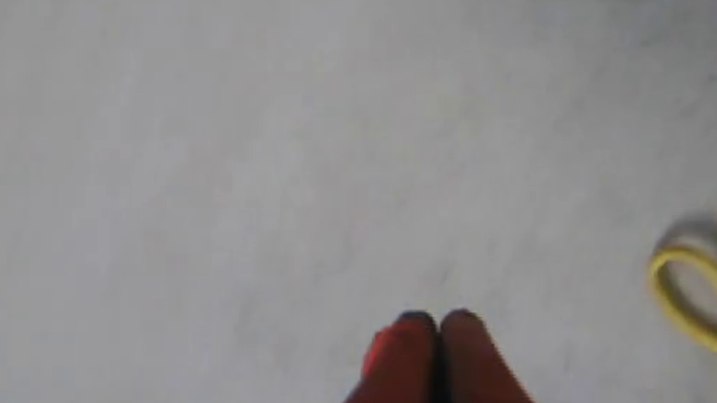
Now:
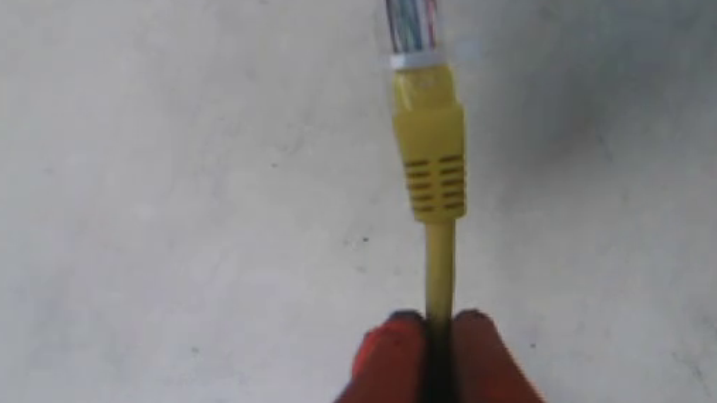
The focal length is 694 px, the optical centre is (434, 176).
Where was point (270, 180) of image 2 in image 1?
[385, 219]
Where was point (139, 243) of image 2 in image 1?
[303, 258]
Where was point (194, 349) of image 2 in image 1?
[335, 332]
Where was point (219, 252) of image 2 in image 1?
[352, 266]
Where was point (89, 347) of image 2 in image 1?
[272, 325]
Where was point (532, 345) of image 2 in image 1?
[568, 349]
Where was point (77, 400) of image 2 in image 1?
[263, 360]
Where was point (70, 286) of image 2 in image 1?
[262, 284]
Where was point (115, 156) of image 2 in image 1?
[291, 200]
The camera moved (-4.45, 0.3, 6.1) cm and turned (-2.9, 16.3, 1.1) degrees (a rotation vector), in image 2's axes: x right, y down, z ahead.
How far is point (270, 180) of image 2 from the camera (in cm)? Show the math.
Same point in image 1: (385, 219)
Lens distortion: small
With the camera's turn undone = (385, 219) rotated by (2.9, -16.3, -1.1) degrees = (178, 188)
Disparity in x = 178 - 270 = -92 px
Pixels from centre = 178 - 434 = -256 px
Depth = (focal length * move right - pixels from centre * move ahead) / disparity = (694 * (-4.45) - (-256) * 6.1) / (-92) = (-3088.3 - (-1561.6)) / (-92) = -1526.7 / (-92) = 16.6 cm
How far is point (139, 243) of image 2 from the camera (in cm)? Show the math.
Same point in image 1: (303, 258)
Lens distortion: small
With the camera's turn undone = (303, 258) rotated by (2.9, -16.3, -1.1) degrees = (83, 234)
Disparity in x = 83 - 139 = -56 px
Pixels from centre = 83 - 434 = -351 px
Depth = (focal length * move right - pixels from centre * move ahead) / disparity = (694 * (-4.45) - (-351) * 6.1) / (-56) = (-3088.3 - (-2141.1)) / (-56) = -947.2 / (-56) = 16.9 cm
